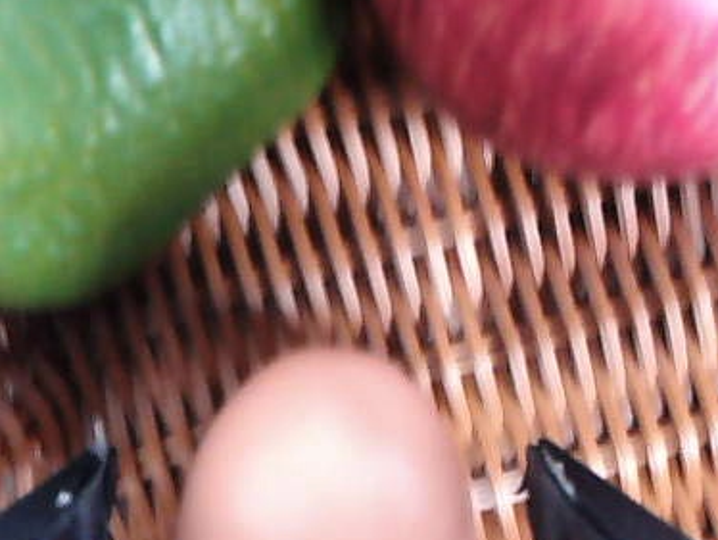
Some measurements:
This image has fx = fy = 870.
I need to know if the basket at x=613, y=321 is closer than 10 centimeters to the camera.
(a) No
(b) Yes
a
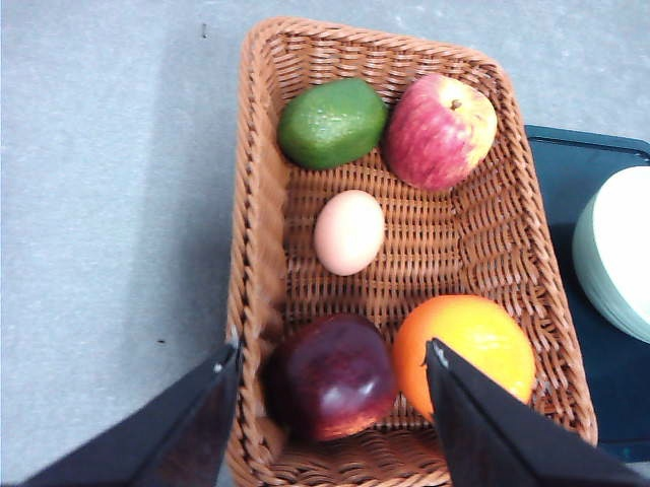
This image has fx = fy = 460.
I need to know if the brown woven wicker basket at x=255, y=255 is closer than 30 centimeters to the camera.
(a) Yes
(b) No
a
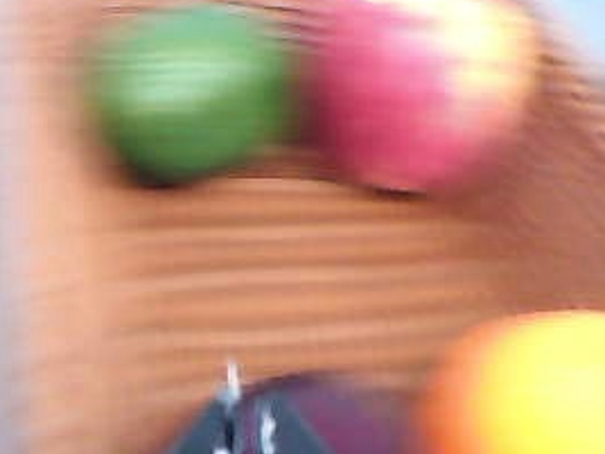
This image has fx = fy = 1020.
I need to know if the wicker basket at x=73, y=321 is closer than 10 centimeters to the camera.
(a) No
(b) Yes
a
